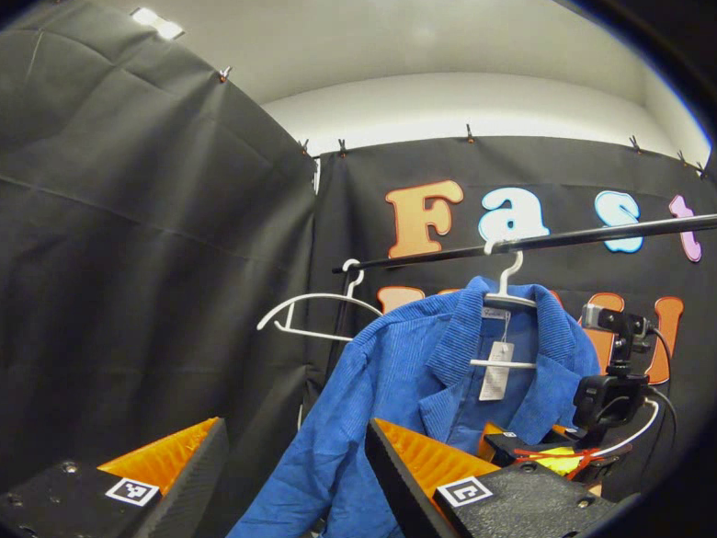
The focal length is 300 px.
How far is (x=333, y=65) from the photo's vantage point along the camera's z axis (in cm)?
189.7

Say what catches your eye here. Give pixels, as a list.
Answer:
- rail [569,237]

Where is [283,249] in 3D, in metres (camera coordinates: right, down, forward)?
(-0.260, -0.078, 1.000)

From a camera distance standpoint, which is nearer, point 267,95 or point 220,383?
point 220,383

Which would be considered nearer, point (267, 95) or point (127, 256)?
point (127, 256)

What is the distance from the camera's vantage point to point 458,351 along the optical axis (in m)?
0.316

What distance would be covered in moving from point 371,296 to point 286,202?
20.28 inches

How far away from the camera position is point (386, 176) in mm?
1115

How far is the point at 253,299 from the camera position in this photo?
2.756ft

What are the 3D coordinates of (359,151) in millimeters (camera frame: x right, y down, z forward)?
(27, -606, 1244)

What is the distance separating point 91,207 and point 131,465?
62.1cm

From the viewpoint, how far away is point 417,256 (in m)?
0.501

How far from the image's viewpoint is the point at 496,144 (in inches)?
37.76

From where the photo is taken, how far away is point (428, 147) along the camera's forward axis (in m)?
1.083

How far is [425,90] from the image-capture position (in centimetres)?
195.4

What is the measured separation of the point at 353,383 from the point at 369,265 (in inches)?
12.50

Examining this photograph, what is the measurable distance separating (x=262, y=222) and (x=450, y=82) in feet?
7.149
